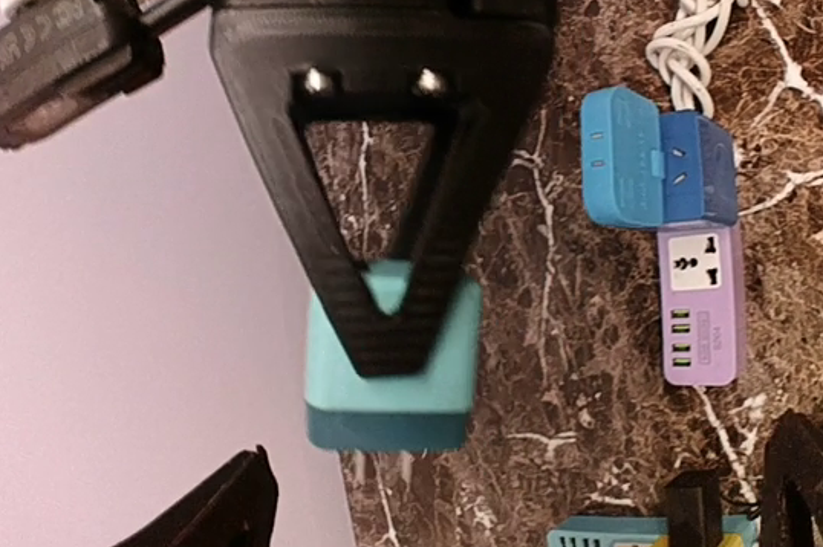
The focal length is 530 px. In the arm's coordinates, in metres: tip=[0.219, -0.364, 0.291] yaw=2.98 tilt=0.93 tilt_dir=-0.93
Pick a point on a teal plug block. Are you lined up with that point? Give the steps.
Teal plug block: pixel (413, 413)
Where the gripper would land if it went straight down: (782, 339)
Error right in the picture ≈ -0.019 m
Error up in the picture ≈ 0.012 m (measured parallel to the ground, though from here the point appears below the landing spot)
Picture right, in the arm's axes = (cos(yaw), sin(yaw)) = (cos(2.98), sin(2.98)) = (-0.987, 0.161)
Picture up, in the arm's axes = (-sin(yaw), cos(yaw)) = (-0.161, -0.987)
Move = error right * picture right + error up * picture up = -0.019 * (-0.987, 0.161) + 0.012 * (-0.161, -0.987) = (0.017, -0.015) m
Target = tip + move = (0.219, -0.364) + (0.017, -0.015) = (0.236, -0.379) m
Distance to move = sqrt(0.017^2 + (-0.015)^2) = 0.023 m
Lined up (within 0.02 m)? 0.023 >= 0.02, so no
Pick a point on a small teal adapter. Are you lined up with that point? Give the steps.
Small teal adapter: pixel (658, 168)
Where the gripper would land if it went straight down: (782, 339)
Error right in the picture ≈ -0.036 m
Error up in the picture ≈ 0.097 m
Picture right, in the arm's axes = (cos(yaw), sin(yaw)) = (cos(2.98), sin(2.98)) = (-0.987, 0.161)
Picture up, in the arm's axes = (-sin(yaw), cos(yaw)) = (-0.161, -0.987)
Move = error right * picture right + error up * picture up = -0.036 * (-0.987, 0.161) + 0.097 * (-0.161, -0.987) = (0.020, -0.102) m
Target = tip + move = (0.219, -0.364) + (0.020, -0.102) = (0.239, -0.466) m
Distance to move = sqrt(0.020^2 + (-0.102)^2) = 0.104 m
Lined up (within 0.02 m)? 0.104 >= 0.02, so no
